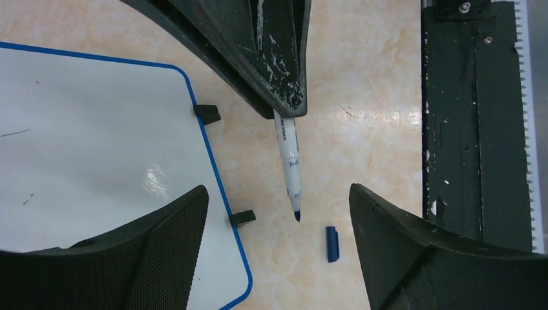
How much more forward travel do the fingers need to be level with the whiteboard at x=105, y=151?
9.4 centimetres along the approach axis.
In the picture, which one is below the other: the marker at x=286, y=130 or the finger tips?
In the picture, the finger tips are below the marker at x=286, y=130.
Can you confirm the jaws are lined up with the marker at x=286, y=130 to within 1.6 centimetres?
no
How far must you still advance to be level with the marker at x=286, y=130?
Something like 1.6 centimetres.
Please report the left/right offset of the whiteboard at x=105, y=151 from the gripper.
16.7 centimetres left or so.
